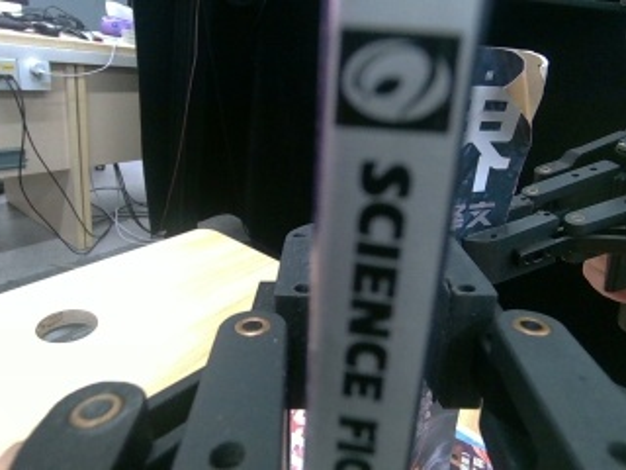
Could you tell me how far apart the spot at (621,202) and the spot at (0,108) really are? (Unit: cm) Answer: Approx. 148.7 centimeters
please estimate depth for the spot at (621,202)
(Unit: cm) Answer: Approx. 17.5 centimeters
I need to know if the spot at (157,216) is closer than 340 centimeters to the camera. Return a boolean. Answer: True
Distance from camera to the spot at (605,89): does it exceed 40 centimeters? Return a boolean. Answer: True
Looking at this photo, what's the depth of the spot at (20,253)? (Unit: cm) Answer: Approx. 149.9 centimeters
The spot at (245,290) is how far from the camera? (Unit: cm) Answer: Approx. 48.6 centimeters
